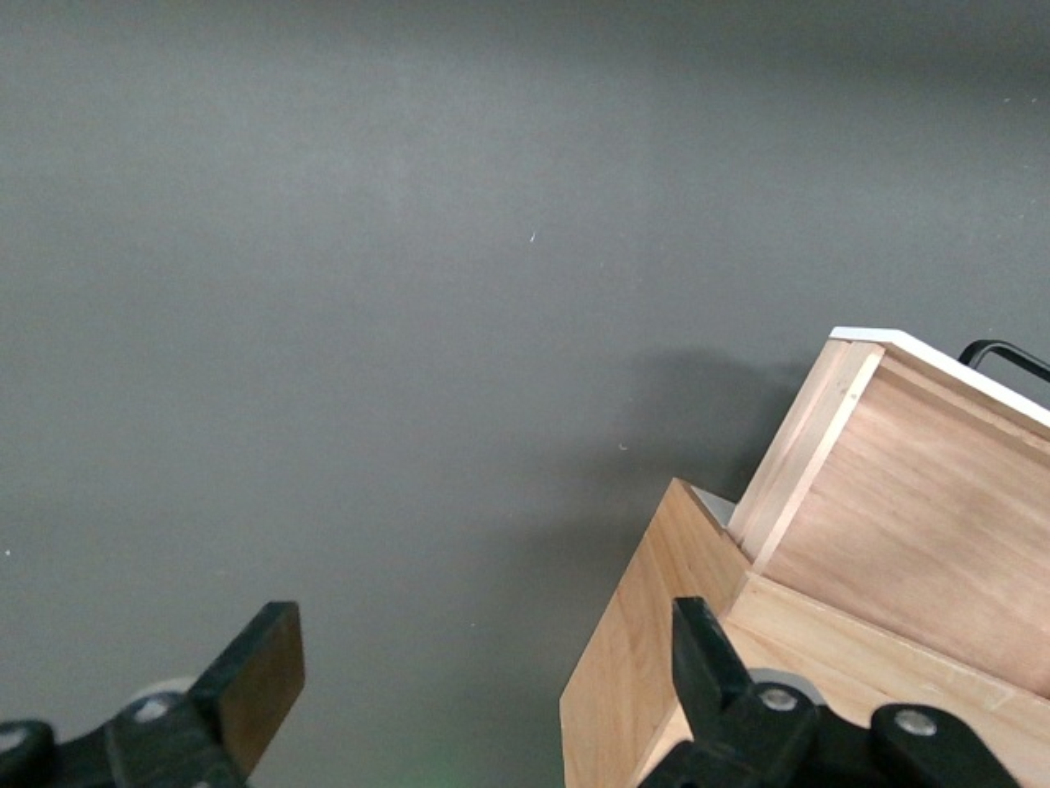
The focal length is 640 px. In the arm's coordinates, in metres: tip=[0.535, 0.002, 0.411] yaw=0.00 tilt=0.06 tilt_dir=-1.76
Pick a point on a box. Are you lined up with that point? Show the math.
Box: at (852, 624)
Where the gripper would land: (524, 400)
Error right in the picture: about 0.206 m
Error up in the picture: about -0.114 m
Picture right, in the arm's axes = (cos(yaw), sin(yaw)) = (cos(0.00), sin(0.00)) = (1.000, 0.000)
Picture up, in the arm's axes = (-sin(yaw), cos(yaw)) = (0.000, 1.000)
Move = error right * picture right + error up * picture up = 0.206 * (1.000, 0.000) + (-0.114) * (0.000, 1.000) = (0.206, -0.114) m
Target = tip + move = (0.535, 0.002) + (0.206, -0.114) = (0.741, -0.112) m
Length of the move = sqrt(0.206^2 + (-0.114)^2) = 0.235 m
Lined up (within 0.02 m)? 0.235 >= 0.02, so no
